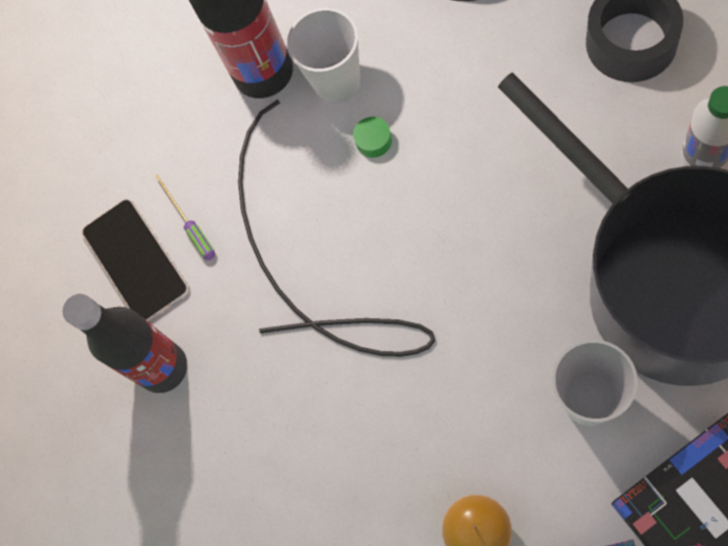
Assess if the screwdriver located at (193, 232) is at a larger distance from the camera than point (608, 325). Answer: Yes
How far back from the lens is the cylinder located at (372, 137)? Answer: 119.9cm
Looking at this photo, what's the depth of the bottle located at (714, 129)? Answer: 105.1cm
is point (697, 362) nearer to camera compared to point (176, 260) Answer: Yes
